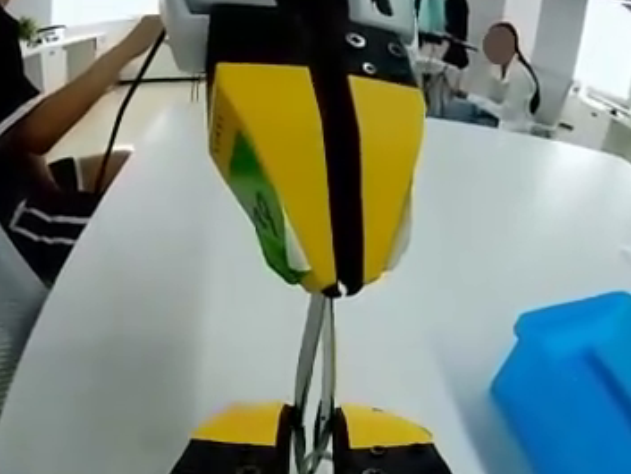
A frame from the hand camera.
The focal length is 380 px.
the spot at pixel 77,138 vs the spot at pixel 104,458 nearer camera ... spot at pixel 104,458
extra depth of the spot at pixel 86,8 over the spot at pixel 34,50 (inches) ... 39.8
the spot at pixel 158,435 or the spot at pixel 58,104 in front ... spot at pixel 158,435
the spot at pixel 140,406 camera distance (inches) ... 6.4
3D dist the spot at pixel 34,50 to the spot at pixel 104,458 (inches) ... 136.1
